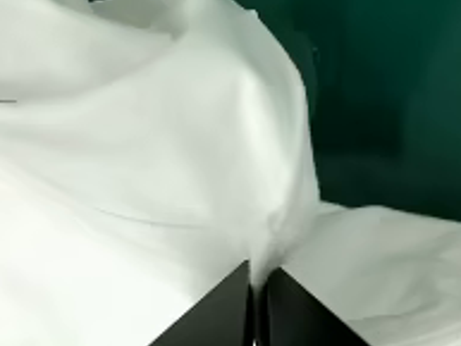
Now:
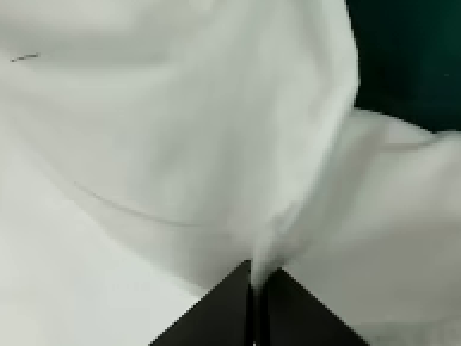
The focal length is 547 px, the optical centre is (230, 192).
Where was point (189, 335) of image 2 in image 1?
on the gripper
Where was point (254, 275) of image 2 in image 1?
on the gripper
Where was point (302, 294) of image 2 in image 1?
on the gripper
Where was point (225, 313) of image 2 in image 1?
on the gripper
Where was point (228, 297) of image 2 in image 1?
on the gripper
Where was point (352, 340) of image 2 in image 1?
on the gripper
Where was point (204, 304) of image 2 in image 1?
on the gripper
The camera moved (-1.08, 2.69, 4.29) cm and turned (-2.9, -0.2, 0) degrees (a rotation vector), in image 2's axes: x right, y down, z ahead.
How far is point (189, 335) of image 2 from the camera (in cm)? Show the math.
Same point in image 1: it moves with the camera, so can't triangulate
Estimated depth ≈ 11.6 cm
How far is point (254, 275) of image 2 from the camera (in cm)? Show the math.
Same point in image 1: it moves with the camera, so can't triangulate
Estimated depth ≈ 15.1 cm
